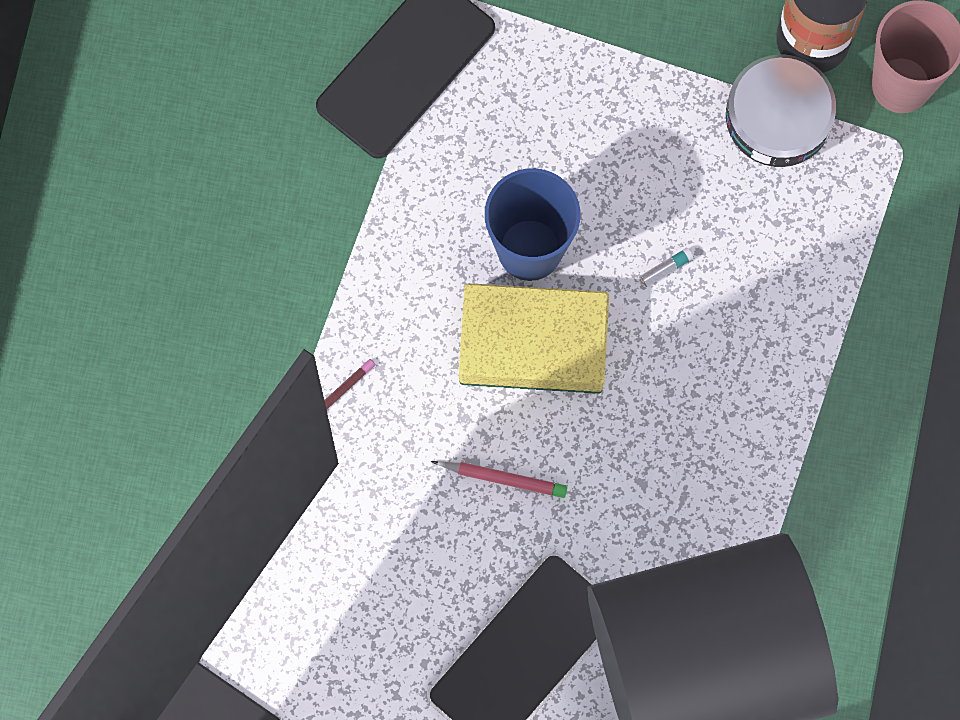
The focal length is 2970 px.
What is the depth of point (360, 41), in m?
2.382
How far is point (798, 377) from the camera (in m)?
2.319
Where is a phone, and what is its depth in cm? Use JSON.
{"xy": [521, 649], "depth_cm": 226.2}
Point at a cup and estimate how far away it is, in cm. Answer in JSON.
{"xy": [914, 54], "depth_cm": 236.4}
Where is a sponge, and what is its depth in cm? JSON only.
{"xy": [533, 338], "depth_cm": 228.6}
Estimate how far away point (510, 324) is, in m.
2.288
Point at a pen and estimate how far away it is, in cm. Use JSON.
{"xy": [505, 478], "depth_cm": 229.0}
